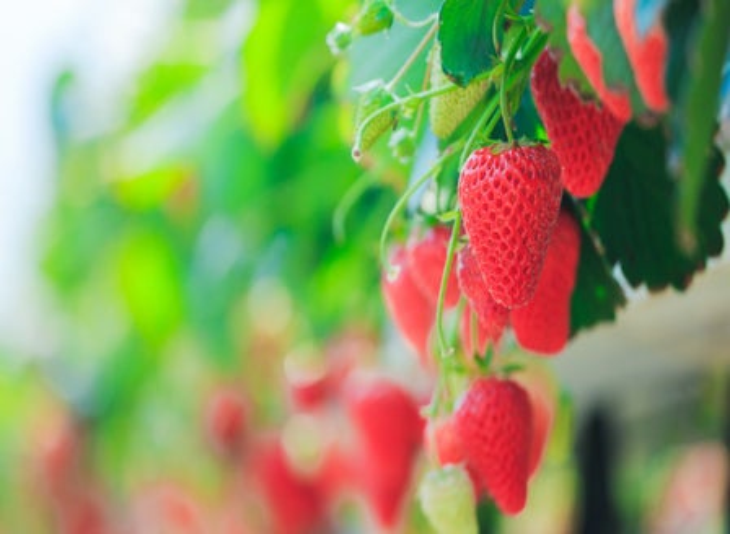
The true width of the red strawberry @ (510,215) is 2.6cm.
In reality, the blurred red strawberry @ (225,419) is 2.6cm wide.
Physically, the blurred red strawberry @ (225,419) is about 4.4cm in length.
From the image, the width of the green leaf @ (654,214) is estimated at 5.4cm.
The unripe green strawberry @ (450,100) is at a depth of 57.9cm.
